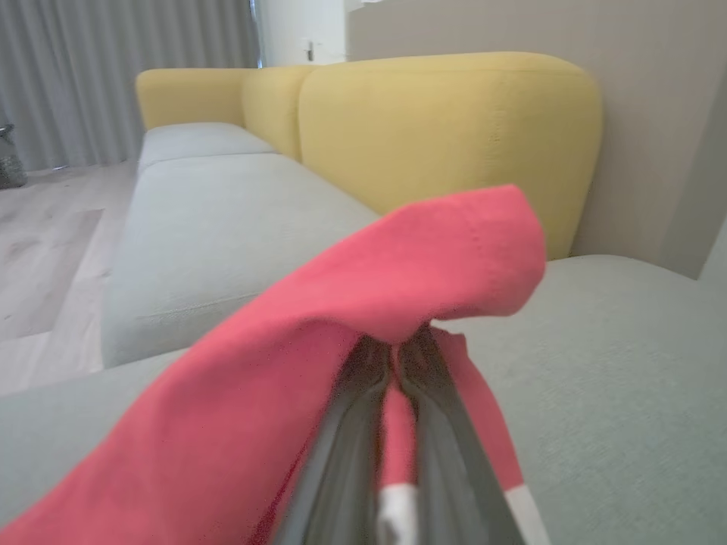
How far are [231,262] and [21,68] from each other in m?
3.400

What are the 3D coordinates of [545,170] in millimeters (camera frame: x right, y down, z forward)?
(332, -186, 655)

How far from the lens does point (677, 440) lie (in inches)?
10.63

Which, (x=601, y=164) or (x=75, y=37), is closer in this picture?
(x=601, y=164)

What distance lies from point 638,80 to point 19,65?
3.801m

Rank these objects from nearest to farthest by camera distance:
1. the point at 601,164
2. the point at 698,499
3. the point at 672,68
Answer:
the point at 698,499
the point at 672,68
the point at 601,164

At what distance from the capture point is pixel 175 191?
1006mm

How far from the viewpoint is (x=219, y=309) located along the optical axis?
1.852 feet

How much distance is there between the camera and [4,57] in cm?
268.0

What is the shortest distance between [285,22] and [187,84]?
29.48 inches

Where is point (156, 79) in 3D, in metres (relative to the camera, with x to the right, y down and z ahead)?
(-1.316, -1.229, 2.458)

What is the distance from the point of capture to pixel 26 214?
202.5 centimetres

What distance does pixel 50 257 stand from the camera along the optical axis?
1529 mm

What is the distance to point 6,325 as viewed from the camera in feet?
3.650

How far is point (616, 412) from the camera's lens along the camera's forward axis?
11.60 inches

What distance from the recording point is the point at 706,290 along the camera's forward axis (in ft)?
1.651

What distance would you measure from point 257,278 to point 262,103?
171.4cm

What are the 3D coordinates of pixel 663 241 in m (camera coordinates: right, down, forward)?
(0.570, -0.060, 0.653)

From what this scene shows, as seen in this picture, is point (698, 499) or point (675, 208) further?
point (675, 208)

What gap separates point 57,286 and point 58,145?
2380mm

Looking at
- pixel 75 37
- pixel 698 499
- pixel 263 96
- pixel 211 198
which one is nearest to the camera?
pixel 698 499

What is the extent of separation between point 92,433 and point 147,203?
0.776 m

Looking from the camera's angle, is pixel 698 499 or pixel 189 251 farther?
pixel 189 251
